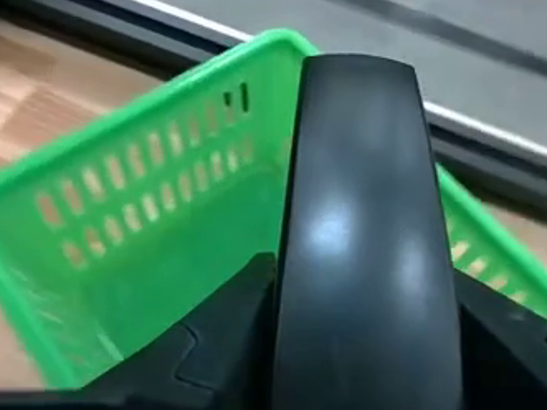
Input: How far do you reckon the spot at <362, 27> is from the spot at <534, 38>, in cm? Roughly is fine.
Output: 58 cm
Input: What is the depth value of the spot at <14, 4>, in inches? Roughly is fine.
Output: 11 in
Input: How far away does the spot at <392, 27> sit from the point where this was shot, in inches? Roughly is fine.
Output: 60 in
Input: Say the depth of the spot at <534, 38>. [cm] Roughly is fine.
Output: 163 cm
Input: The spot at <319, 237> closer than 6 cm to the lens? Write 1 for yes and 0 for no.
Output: 0
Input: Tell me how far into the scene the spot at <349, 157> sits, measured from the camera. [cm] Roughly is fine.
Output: 9 cm
